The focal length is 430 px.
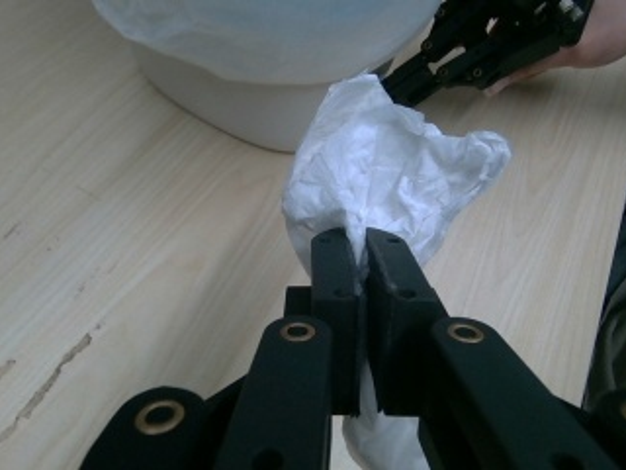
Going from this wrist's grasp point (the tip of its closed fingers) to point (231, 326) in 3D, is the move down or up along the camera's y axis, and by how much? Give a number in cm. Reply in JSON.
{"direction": "down", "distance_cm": 4.5}

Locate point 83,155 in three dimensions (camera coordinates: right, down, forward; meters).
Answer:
(-0.152, -0.052, 0.281)

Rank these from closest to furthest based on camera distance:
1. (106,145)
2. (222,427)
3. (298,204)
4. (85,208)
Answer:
(222,427), (298,204), (85,208), (106,145)

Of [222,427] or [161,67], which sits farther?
[161,67]

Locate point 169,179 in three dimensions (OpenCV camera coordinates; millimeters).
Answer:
(-95, -37, 281)

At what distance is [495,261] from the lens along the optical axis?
28.5cm

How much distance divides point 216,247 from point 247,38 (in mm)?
126

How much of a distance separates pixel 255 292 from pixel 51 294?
0.113 metres

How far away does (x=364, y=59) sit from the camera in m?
0.224

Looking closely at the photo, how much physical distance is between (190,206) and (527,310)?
0.227 metres

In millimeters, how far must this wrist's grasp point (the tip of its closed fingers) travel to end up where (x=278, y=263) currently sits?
155

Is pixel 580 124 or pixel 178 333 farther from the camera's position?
pixel 580 124

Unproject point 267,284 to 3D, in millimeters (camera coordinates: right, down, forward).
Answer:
(-28, 30, 257)

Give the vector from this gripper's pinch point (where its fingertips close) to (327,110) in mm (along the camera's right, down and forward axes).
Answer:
(-6, -51, 34)

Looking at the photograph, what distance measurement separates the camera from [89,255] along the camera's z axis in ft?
0.825

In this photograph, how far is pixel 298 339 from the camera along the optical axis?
7.0 cm

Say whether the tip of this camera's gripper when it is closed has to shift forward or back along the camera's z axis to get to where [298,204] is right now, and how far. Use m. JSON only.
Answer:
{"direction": "forward", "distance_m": 0.021}

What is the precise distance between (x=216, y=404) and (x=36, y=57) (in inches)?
13.88

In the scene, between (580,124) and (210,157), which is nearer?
(210,157)

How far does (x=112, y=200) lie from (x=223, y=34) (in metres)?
0.140

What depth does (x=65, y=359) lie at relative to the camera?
224mm

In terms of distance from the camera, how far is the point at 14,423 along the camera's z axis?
0.683ft

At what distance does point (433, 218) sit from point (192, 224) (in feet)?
0.568

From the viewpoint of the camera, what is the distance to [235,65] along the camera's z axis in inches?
8.02

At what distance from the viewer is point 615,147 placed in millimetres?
347

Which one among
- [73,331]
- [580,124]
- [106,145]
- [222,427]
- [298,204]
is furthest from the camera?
[580,124]

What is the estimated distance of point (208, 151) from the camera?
296mm
